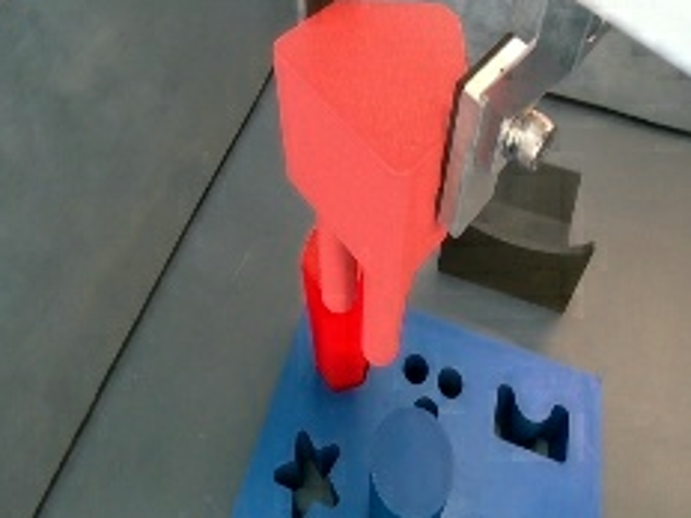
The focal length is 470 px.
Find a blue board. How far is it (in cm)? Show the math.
Pixel: (522, 516)
Opposite edges: (254, 458), (600, 458)
Apparent size = 600 - 254 = 346 px
True size ≈ 23.7 cm
Distance = focal length * true size / apparent size = 470 * 23.7 / 346 = 32.2 cm
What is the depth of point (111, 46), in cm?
44.3
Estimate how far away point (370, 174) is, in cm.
12.4
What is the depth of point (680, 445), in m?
0.370
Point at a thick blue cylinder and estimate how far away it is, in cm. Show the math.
Pixel: (412, 459)
Opposite edges: (370, 489), (448, 489)
Apparent size = 448 - 370 = 78 px
True size ≈ 3.6 cm
Distance = focal length * true size / apparent size = 470 * 3.6 / 78 = 21.7 cm
